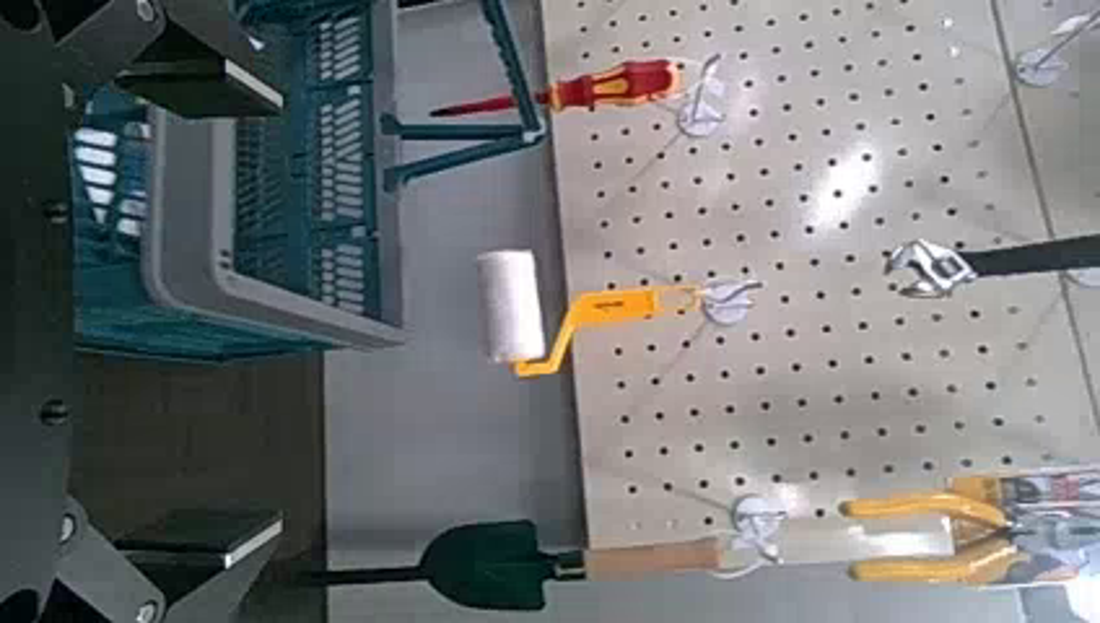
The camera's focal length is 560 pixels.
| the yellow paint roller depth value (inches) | 15.6 |
